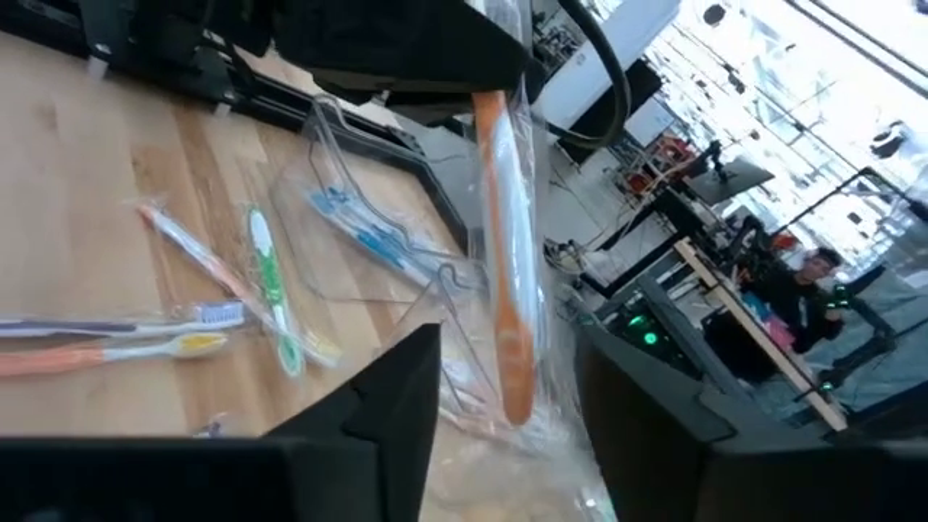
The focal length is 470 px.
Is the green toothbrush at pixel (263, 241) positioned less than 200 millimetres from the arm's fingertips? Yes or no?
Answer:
no
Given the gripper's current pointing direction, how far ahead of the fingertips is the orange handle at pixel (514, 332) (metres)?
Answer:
0.022
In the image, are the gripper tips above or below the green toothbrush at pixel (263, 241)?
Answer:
below
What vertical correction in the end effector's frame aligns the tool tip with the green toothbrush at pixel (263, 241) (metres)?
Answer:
0.065 down
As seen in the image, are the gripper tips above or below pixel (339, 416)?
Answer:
above
